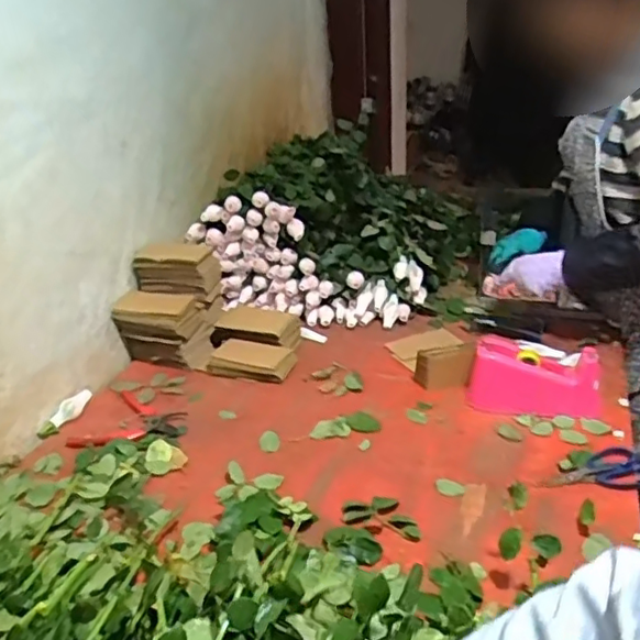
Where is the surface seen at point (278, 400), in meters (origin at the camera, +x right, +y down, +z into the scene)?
(-0.073, 0.144, 1.178)

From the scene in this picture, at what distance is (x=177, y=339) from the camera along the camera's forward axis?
1.261 meters

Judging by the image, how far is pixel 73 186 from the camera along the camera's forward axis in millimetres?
1168

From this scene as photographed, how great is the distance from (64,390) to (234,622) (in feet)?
2.191

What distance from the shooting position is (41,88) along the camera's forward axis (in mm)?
1065

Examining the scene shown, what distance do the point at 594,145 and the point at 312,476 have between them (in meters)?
0.871

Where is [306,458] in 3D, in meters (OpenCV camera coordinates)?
(-0.021, 0.215, 1.030)

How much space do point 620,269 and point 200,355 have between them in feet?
2.614

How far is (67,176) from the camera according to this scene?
3.786 ft

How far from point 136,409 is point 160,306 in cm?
22.6

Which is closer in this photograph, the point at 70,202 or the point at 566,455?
the point at 566,455

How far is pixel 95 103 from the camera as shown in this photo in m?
1.199

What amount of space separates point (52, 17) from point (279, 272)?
2.148 feet

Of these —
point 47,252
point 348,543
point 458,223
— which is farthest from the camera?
point 458,223

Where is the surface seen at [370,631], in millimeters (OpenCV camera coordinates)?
(50, 309, 656)

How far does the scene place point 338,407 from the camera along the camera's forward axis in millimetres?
1161

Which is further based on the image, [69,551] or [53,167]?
[53,167]

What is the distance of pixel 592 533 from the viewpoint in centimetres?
87.1

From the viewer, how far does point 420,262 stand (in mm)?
1536

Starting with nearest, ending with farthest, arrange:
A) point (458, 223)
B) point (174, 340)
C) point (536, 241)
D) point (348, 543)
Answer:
1. point (348, 543)
2. point (174, 340)
3. point (536, 241)
4. point (458, 223)

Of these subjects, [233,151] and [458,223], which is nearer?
[233,151]

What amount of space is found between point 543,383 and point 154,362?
28.99 inches

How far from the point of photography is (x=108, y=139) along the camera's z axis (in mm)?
1233
